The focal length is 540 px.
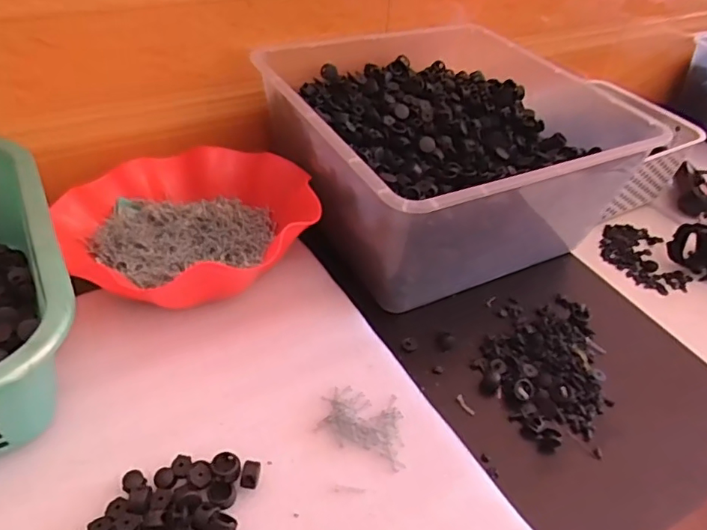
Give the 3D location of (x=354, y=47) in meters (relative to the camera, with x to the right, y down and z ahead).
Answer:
(0.001, -0.244, 0.608)

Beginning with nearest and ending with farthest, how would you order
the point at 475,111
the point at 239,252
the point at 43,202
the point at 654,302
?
1. the point at 43,202
2. the point at 239,252
3. the point at 475,111
4. the point at 654,302

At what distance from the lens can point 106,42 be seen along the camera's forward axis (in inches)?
19.27

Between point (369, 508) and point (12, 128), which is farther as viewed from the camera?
point (12, 128)

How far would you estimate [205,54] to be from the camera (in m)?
0.540

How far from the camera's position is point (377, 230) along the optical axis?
17.16 inches

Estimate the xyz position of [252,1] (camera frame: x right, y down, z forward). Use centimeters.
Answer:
(-9.7, -25.4, 52.5)

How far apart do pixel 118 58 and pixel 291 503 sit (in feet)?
1.380

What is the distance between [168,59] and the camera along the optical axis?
1.728ft

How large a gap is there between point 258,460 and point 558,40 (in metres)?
0.940

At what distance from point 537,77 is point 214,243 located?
0.401 meters

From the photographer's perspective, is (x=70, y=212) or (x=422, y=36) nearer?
(x=70, y=212)

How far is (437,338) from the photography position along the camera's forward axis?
46.2 cm

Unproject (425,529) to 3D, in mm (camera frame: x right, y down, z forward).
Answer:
(46, 168, 340)

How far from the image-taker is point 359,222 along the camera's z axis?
45.9 centimetres

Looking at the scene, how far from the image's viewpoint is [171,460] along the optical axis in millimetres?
352

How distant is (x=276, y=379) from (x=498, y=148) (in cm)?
34.2

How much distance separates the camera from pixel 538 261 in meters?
0.564

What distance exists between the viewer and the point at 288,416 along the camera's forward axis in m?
0.391

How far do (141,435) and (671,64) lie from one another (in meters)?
1.073

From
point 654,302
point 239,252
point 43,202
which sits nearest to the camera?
point 43,202

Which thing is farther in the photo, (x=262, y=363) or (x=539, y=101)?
(x=539, y=101)

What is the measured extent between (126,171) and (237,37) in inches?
6.91
